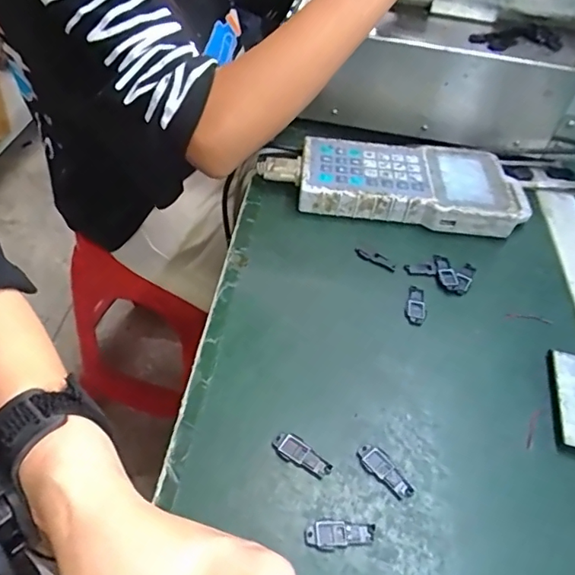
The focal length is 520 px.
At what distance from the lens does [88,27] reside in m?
0.468

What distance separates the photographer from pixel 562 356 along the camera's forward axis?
0.393 metres

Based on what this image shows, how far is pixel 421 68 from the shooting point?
53.4 centimetres

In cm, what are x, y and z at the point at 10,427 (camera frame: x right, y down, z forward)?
(-12.8, 6.5, 24.1)

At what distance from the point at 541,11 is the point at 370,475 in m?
0.527

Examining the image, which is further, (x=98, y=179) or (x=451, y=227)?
(x=98, y=179)

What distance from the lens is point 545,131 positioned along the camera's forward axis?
0.547 m

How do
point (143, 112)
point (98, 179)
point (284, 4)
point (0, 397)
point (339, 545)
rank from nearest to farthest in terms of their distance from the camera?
point (0, 397)
point (339, 545)
point (143, 112)
point (98, 179)
point (284, 4)

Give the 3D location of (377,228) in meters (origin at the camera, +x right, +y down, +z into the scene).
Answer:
(0.085, -0.056, 0.493)

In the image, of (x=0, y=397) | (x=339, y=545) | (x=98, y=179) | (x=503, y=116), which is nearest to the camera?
(x=0, y=397)

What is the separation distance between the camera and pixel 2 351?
0.944 ft

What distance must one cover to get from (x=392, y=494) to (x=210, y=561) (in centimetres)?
16.0

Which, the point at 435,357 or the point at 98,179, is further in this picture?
the point at 98,179

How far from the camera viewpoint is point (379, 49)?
22.19 inches

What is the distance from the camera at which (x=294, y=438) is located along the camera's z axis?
33.7 centimetres

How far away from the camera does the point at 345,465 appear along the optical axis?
330 mm

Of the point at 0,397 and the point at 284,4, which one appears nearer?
the point at 0,397

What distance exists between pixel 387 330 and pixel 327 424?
98 mm

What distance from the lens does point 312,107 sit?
0.673m

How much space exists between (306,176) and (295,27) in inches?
10.49

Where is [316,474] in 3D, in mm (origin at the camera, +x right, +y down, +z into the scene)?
(18, 116, 324)

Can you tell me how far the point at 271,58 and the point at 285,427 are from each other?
0.552 meters

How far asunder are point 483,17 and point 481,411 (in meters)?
0.417
